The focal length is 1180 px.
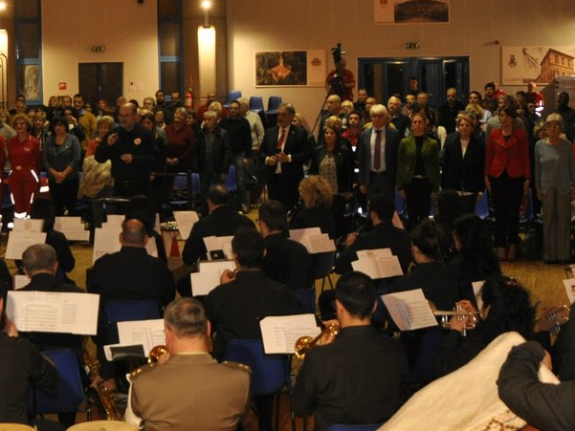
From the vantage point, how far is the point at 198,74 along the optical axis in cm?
2274

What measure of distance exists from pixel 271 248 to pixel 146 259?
1100 millimetres

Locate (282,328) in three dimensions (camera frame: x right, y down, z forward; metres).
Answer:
(-0.03, 0.56, 5.98)

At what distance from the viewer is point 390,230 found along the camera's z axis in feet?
27.5

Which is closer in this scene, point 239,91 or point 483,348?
point 483,348

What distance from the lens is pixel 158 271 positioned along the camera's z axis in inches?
293

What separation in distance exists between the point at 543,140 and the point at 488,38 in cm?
1091

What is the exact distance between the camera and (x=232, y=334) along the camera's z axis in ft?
22.1

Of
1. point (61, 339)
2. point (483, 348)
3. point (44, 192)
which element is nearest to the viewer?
point (483, 348)

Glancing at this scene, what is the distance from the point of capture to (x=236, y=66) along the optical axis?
23337 mm

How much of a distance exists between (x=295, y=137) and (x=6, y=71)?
978cm

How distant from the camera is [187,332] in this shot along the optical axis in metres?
5.34

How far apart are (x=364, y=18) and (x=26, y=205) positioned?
36.1 feet

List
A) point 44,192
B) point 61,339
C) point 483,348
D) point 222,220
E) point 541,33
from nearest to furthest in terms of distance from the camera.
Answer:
point 483,348 < point 61,339 < point 222,220 < point 44,192 < point 541,33

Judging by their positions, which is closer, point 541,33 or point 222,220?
point 222,220

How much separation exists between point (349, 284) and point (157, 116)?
34.3 feet

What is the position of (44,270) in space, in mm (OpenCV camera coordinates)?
(-1456, 332, 7018)

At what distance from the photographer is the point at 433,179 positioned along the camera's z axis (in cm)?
1284

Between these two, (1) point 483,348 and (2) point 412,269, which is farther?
(2) point 412,269

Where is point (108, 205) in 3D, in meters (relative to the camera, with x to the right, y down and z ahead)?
(-2.13, -0.11, 13.97)

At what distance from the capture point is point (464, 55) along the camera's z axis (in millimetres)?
22422

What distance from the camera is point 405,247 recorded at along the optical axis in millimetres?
8430

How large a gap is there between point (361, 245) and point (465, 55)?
1463 centimetres
